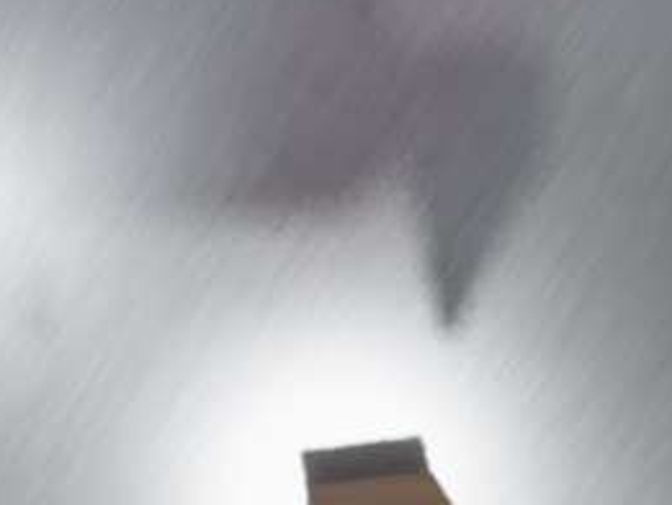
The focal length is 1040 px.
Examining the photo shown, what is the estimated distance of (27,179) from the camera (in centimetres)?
19.5

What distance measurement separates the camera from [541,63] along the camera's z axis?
20.2 centimetres

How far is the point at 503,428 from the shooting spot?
0.206m

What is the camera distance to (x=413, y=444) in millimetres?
205

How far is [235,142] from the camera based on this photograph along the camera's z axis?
0.198 meters

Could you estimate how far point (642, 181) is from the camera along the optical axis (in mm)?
205

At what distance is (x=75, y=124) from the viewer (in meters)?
0.196

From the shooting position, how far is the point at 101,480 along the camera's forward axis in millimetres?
200

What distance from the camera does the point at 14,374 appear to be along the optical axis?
0.197 meters
